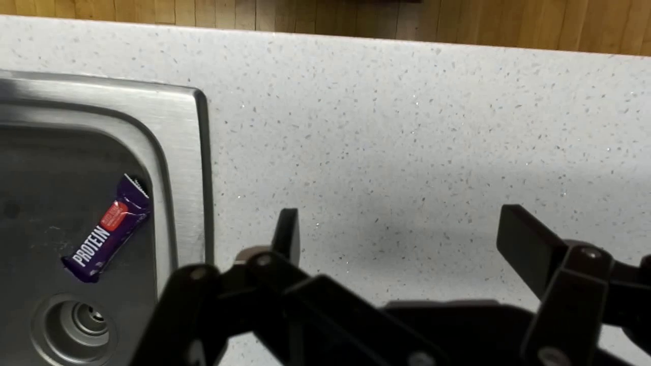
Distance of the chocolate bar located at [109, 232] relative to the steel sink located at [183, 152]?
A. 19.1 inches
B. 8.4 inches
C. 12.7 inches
B.

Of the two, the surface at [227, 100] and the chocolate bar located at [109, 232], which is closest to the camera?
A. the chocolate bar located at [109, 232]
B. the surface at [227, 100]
B.

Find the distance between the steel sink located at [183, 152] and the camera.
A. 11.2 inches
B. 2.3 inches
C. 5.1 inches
A.

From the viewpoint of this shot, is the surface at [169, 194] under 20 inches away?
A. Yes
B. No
A.

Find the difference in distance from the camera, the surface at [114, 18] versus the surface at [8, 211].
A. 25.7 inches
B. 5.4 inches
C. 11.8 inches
A.

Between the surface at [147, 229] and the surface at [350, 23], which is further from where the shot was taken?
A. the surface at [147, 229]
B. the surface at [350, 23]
B.

